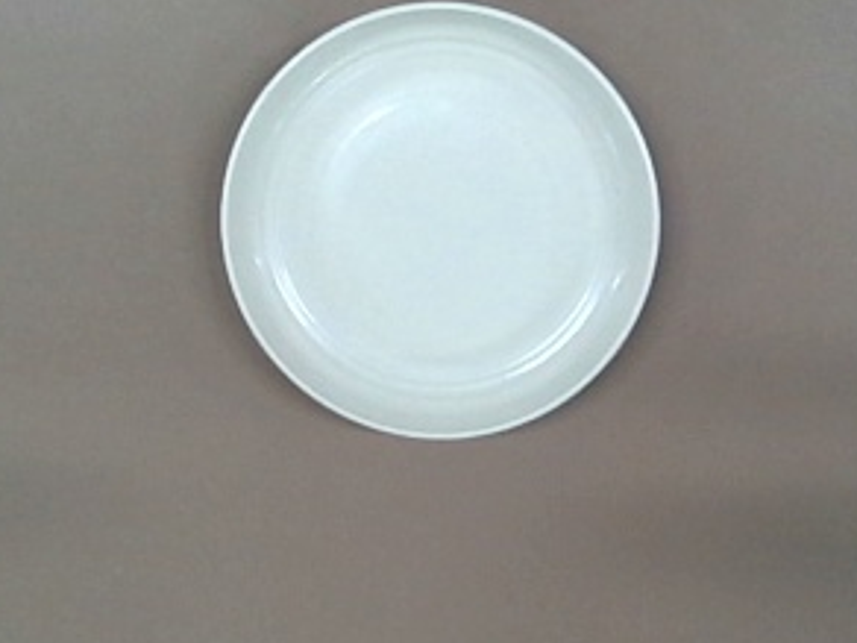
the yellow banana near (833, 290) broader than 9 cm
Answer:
I can't find the yellow banana in this picture.
